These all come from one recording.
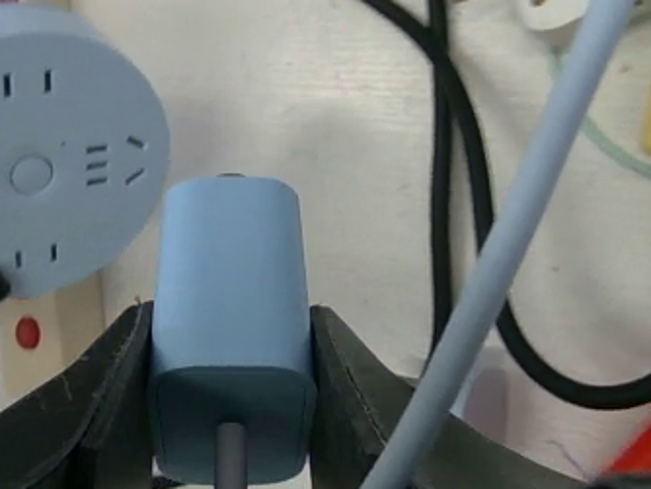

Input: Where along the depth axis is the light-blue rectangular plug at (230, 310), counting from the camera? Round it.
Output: 12 cm from the camera.
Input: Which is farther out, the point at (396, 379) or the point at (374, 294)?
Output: The point at (374, 294), it's more distant.
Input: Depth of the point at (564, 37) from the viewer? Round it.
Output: 25 cm, roughly.
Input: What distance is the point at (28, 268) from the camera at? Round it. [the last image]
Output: 26 cm or so.
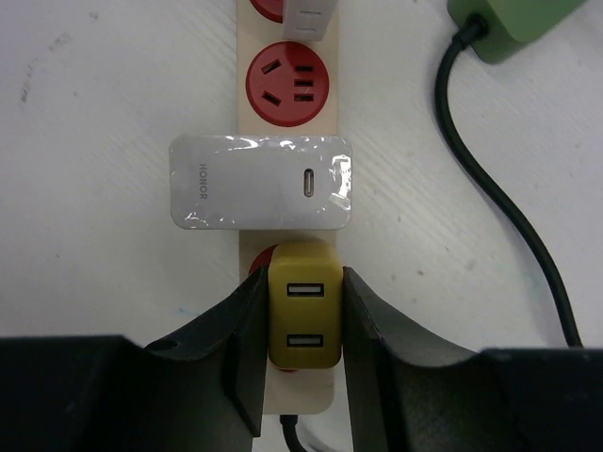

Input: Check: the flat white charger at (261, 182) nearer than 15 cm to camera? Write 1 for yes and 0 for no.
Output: 1
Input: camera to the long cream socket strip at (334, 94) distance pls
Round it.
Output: It's 17 cm away.
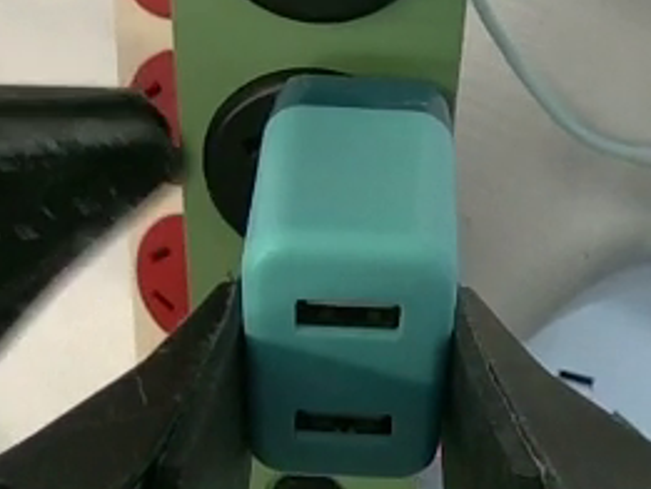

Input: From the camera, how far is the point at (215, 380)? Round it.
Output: 11 cm.
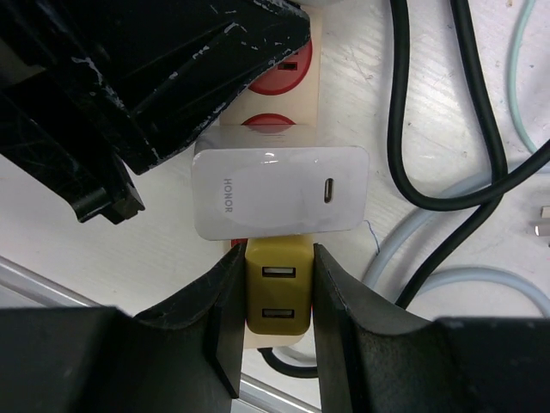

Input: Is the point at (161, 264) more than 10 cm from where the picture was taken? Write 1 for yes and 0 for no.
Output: 1
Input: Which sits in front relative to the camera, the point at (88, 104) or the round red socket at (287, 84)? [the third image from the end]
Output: The round red socket at (287, 84) is nearer.
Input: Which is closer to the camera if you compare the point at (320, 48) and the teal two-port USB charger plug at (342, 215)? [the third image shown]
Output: The teal two-port USB charger plug at (342, 215) sits closer.
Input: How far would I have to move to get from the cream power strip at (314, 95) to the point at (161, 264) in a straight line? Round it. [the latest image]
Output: About 14 cm apart.
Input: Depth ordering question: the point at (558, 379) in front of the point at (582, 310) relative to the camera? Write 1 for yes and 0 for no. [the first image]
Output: 1
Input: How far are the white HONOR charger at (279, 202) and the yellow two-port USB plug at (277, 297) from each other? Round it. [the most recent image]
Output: The distance is about 4 cm.
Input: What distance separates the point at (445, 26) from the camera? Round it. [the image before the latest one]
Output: About 14 cm.
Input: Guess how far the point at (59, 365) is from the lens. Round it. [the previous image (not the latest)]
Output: The camera is 36 cm from the point at (59, 365).
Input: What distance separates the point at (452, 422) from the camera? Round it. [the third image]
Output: I'd estimate 13 cm.
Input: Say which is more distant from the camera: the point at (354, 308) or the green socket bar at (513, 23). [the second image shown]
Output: I'd go with the green socket bar at (513, 23).
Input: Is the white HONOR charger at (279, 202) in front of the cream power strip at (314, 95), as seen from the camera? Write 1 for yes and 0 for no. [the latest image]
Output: 1
